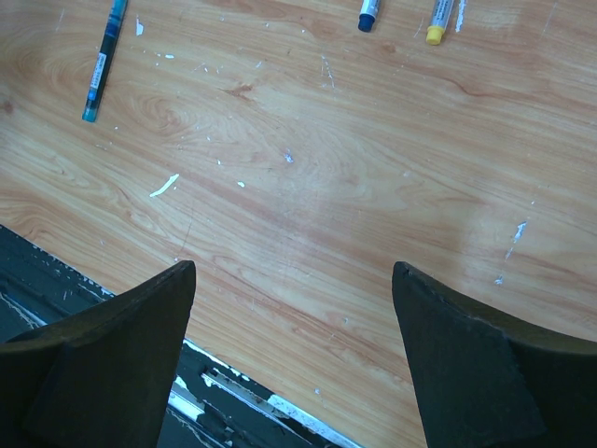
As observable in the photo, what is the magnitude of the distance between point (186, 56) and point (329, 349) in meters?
0.25

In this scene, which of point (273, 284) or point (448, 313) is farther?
point (273, 284)

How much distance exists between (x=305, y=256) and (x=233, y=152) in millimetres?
97

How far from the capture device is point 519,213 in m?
0.22

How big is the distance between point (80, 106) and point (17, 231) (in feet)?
0.48

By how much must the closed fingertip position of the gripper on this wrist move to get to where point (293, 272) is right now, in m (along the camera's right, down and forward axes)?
(0.005, 0.017, 0.119)

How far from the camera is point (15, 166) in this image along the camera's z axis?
361 millimetres

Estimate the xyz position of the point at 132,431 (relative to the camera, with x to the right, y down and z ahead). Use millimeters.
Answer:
(-43, 55, 94)

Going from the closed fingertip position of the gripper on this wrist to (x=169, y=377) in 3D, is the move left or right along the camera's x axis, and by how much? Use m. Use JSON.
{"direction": "left", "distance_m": 0.036}

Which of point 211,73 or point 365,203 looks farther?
point 211,73

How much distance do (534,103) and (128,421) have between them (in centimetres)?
25.3

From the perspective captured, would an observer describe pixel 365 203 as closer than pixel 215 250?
Yes

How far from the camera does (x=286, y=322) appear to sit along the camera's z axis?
0.889ft

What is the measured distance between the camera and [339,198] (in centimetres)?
25.5

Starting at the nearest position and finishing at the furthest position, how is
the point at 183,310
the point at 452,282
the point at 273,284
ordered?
the point at 183,310 < the point at 452,282 < the point at 273,284

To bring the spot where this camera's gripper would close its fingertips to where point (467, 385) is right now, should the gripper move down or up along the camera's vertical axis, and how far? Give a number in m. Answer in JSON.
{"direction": "down", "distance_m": 0.019}

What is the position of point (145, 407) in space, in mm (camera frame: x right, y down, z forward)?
(-42, 52, 102)

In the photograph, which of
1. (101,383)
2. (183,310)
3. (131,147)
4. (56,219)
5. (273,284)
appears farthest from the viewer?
(56,219)

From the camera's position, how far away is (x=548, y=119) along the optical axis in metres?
0.21

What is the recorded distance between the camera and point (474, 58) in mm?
224

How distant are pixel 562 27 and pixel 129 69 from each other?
0.32 meters

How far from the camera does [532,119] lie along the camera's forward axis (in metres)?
0.21

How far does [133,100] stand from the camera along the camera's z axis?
0.31 metres

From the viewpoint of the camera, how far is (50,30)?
0.34 metres

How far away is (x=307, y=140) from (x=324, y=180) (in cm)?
3.2

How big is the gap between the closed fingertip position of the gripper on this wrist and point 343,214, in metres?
0.12

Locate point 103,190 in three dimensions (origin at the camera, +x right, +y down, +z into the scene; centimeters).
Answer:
(-17.4, -2.8, 32.4)
